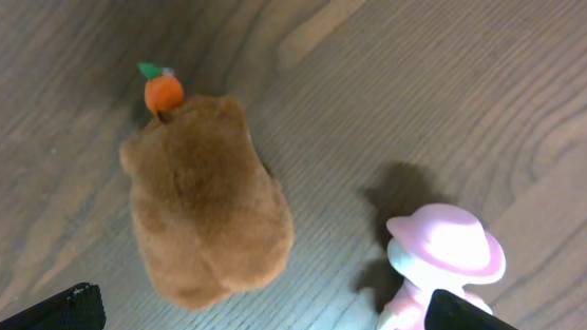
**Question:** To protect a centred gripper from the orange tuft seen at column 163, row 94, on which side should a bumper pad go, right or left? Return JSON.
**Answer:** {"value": "left"}

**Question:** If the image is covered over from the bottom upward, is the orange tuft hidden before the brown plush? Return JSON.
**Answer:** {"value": "no"}

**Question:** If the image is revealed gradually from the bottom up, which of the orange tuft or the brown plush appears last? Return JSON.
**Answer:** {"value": "the orange tuft"}

